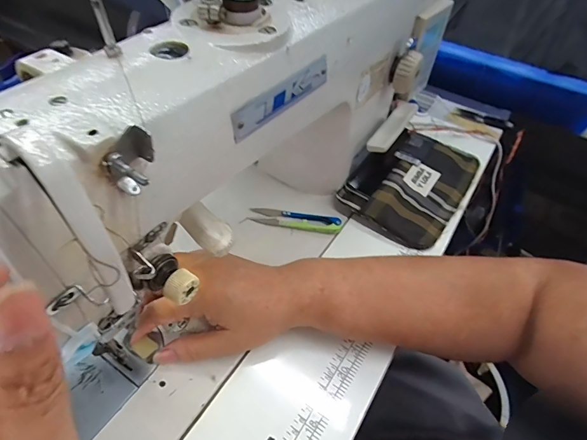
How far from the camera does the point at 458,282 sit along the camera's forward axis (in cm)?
31.7

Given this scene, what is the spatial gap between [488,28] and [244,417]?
2.331ft

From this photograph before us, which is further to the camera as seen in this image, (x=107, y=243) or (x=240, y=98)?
(x=240, y=98)

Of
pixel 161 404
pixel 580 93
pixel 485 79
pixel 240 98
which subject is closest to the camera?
pixel 240 98

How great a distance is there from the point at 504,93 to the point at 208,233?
1.836ft

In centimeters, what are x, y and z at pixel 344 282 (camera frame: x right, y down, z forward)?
(4.3, 5.3, 31.9)

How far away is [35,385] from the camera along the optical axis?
10.9 cm

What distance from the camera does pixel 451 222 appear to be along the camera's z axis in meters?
0.434

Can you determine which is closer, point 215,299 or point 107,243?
point 107,243

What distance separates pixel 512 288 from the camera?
306 millimetres

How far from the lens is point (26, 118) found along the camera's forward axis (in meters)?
0.165

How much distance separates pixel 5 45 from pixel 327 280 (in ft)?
7.406

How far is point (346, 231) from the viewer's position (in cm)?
43.1

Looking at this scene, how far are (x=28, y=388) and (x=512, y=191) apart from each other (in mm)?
991

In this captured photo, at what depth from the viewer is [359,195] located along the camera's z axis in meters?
0.447

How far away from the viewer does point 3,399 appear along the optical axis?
0.341ft

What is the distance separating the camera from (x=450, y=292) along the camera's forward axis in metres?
0.313

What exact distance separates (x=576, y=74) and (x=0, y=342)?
2.241ft

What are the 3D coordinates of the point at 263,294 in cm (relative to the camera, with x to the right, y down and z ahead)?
(-2.4, 6.1, 30.9)

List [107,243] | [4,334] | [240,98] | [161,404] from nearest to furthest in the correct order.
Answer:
[4,334], [107,243], [240,98], [161,404]

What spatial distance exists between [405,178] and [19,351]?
0.421m

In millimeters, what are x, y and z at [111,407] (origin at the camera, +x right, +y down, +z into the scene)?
(-141, 145, 292)

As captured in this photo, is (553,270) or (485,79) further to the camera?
(485,79)
